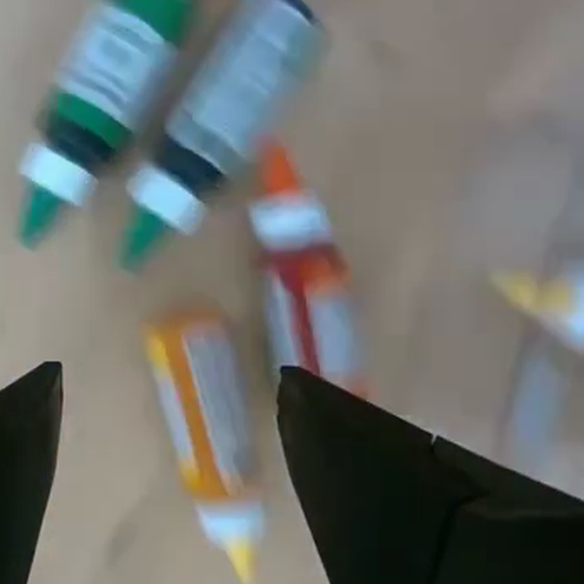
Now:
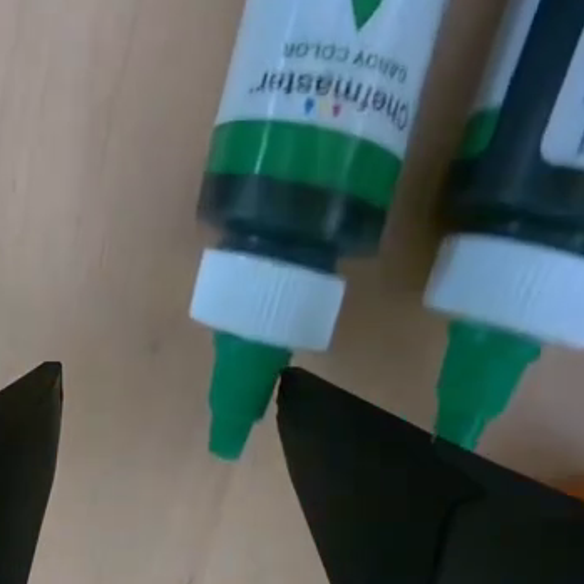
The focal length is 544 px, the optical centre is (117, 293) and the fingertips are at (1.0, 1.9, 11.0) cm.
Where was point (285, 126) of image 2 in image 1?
[72, 96]
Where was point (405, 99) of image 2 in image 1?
[125, 98]
